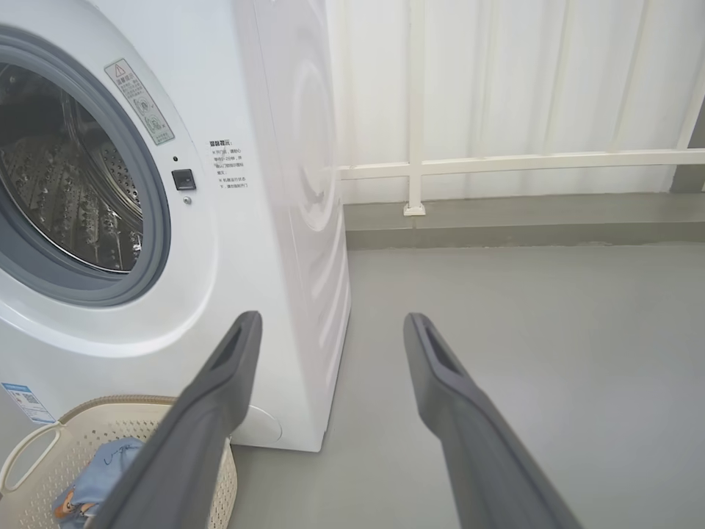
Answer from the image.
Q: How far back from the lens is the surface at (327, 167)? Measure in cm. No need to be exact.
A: 66 cm
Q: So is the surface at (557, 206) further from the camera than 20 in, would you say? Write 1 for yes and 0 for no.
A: 1
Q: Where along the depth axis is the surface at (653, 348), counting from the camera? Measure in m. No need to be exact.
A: 0.76 m
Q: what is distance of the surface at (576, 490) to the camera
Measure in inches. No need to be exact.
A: 20 in
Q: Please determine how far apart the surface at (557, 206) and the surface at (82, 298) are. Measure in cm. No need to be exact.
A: 140 cm
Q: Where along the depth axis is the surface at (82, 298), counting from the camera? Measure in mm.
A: 484 mm
